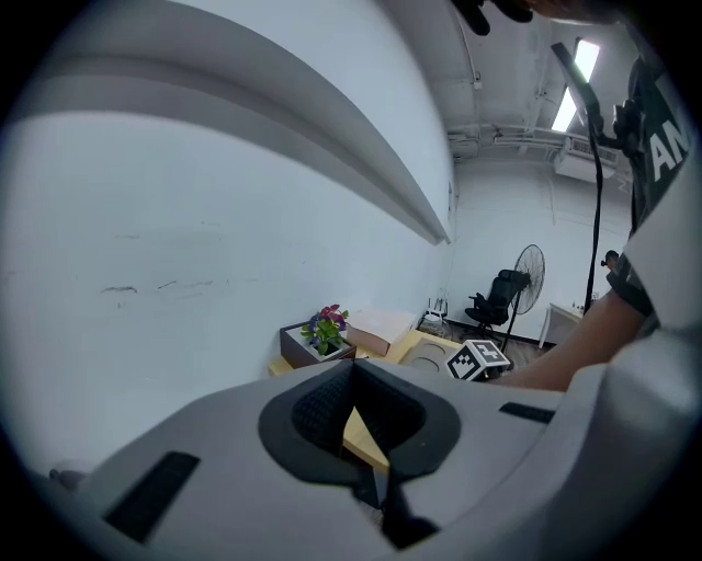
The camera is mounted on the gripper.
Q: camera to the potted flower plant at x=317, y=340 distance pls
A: 396 mm
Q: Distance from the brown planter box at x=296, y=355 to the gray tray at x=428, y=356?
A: 392 mm
